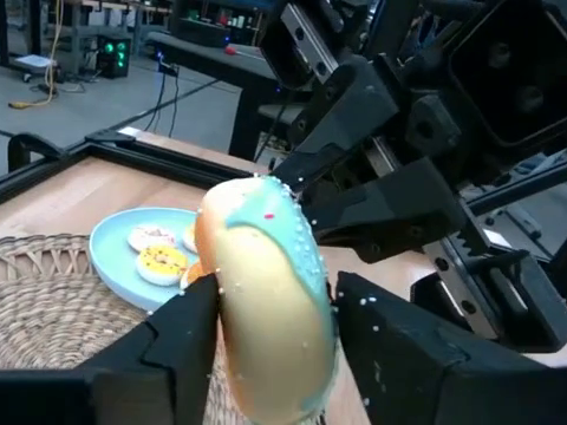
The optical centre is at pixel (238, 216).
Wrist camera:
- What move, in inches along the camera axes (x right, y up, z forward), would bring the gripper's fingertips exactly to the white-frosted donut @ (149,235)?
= [-4.0, 0.0, 11.3]
